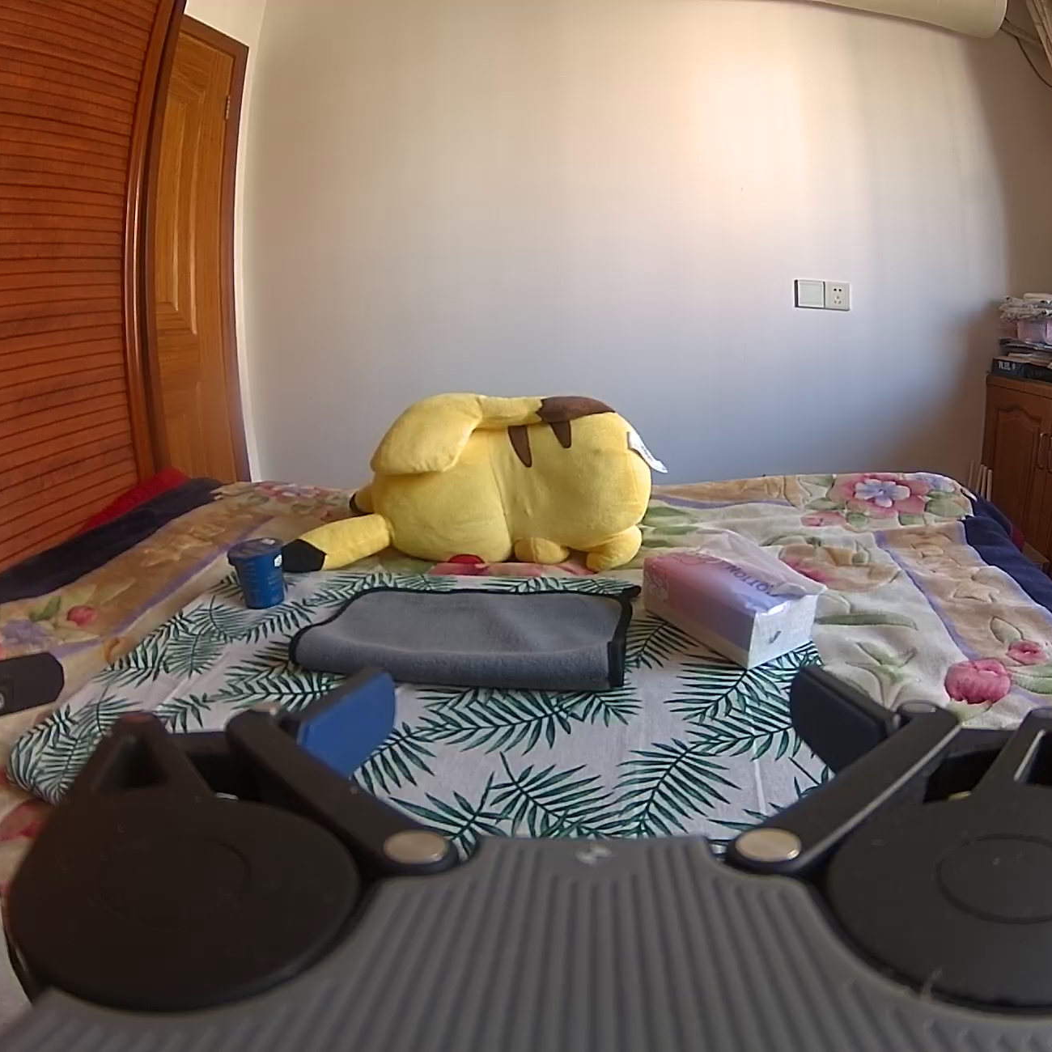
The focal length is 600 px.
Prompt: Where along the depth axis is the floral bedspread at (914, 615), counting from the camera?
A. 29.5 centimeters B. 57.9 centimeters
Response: B

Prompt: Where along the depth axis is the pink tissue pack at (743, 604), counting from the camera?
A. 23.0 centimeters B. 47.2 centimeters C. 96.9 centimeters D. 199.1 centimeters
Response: B

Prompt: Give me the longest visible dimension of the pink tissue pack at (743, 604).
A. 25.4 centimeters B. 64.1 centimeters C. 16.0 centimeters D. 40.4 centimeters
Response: C

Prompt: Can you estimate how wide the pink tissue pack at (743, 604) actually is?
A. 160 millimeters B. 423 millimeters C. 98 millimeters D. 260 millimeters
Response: C

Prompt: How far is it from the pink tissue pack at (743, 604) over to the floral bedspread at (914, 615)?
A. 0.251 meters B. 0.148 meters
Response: A

